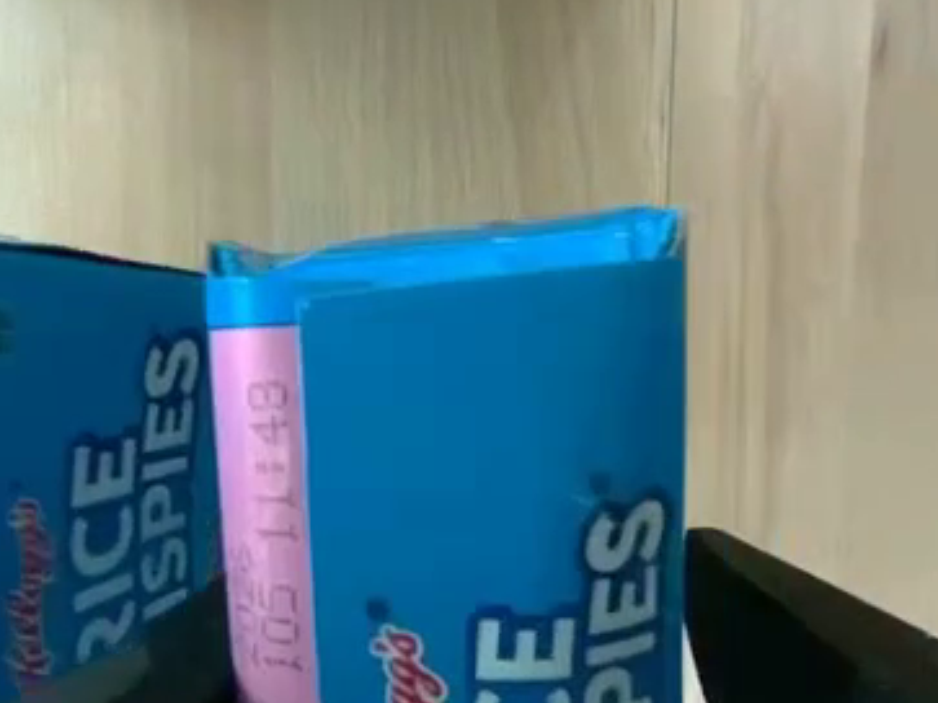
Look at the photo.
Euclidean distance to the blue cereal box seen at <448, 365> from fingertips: 55 mm
